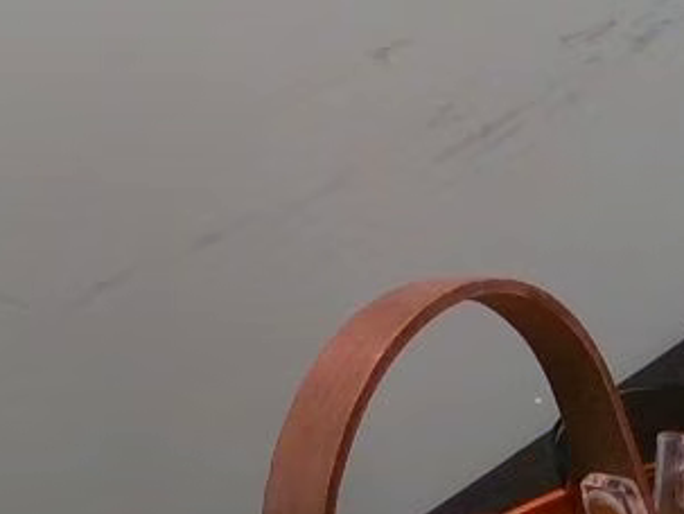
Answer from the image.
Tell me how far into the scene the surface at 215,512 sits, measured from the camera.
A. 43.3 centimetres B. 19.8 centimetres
A
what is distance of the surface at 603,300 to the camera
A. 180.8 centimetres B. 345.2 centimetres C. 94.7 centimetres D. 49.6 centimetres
D
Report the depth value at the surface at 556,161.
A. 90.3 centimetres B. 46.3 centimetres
B
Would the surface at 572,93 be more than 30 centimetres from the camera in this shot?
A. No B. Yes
B
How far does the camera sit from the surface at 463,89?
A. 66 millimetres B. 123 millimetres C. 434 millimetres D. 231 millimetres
C
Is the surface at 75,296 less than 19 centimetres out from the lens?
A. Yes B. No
B
